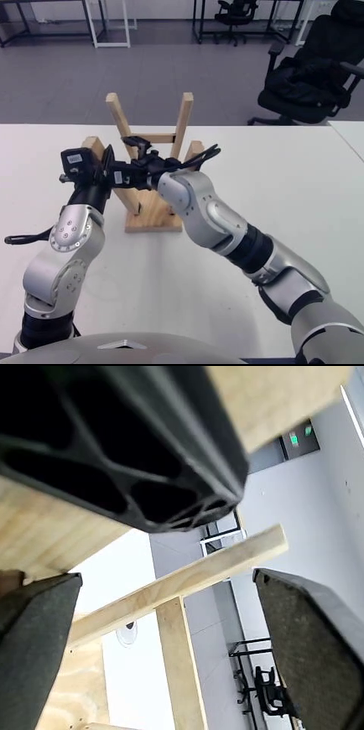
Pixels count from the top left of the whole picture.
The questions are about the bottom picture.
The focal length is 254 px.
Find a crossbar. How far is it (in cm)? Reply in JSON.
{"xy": [187, 580], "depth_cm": 14.3}
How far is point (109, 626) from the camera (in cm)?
16.0
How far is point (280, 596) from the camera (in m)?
0.081
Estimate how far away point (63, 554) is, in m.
0.086
